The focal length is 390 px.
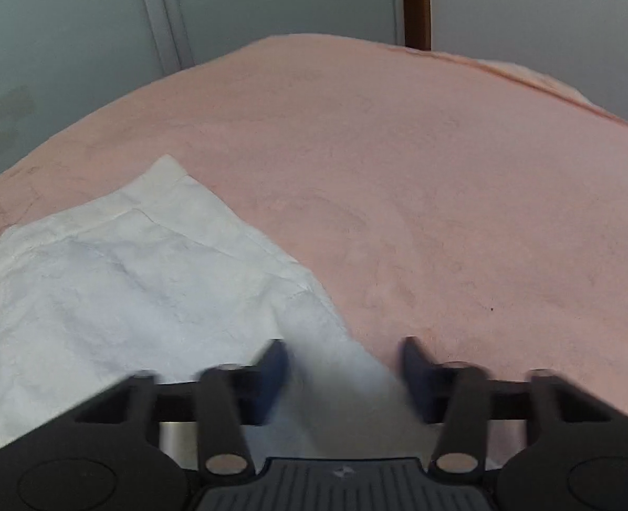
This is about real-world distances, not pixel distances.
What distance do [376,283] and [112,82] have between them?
2.593ft

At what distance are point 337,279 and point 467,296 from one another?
0.063 metres

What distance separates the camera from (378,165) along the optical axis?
250 millimetres

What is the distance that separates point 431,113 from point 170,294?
0.233 metres

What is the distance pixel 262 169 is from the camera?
26.6cm

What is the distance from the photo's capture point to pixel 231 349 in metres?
0.161

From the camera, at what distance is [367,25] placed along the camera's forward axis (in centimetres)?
107.8

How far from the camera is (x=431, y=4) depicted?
1.108 m

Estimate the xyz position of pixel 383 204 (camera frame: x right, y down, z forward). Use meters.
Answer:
(0.040, -0.029, 0.224)

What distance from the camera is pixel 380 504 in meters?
0.049

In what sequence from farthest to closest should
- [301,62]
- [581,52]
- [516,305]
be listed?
[581,52]
[301,62]
[516,305]

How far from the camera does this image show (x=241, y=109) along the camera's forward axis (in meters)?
0.341

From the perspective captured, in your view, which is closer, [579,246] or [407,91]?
[579,246]

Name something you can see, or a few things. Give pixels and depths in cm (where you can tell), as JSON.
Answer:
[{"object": "pink bedcover", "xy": [505, 221], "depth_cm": 20.0}, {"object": "pants", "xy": [111, 284]}]

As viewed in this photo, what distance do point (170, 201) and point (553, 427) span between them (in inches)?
9.91

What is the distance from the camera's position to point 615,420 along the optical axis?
57 millimetres

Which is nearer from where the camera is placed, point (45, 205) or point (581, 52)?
point (45, 205)

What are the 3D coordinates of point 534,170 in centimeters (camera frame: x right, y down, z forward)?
(14.4, -5.7, 22.6)
